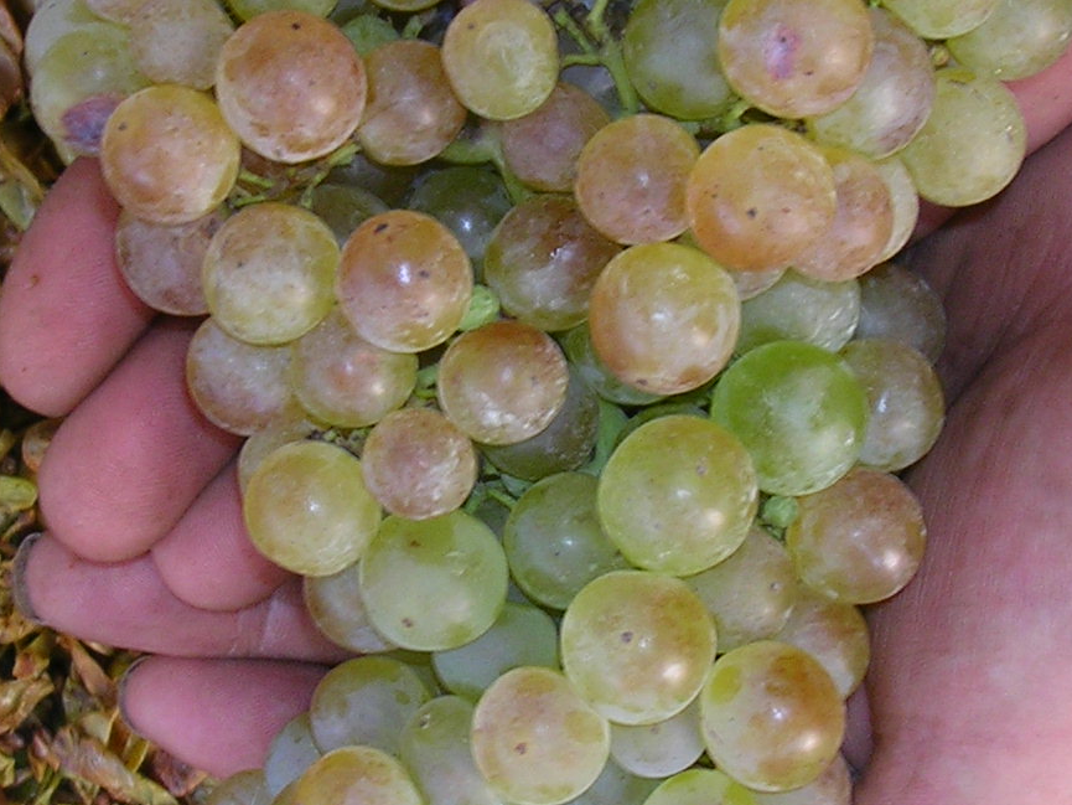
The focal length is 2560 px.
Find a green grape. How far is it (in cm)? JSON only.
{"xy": [792, 416], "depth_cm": 29.2}
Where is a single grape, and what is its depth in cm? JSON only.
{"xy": [637, 646], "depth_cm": 28.6}
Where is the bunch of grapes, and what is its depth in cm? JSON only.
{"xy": [533, 345], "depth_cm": 28.8}
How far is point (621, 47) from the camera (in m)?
0.303
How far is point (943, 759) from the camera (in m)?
0.330
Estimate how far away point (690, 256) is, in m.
0.286
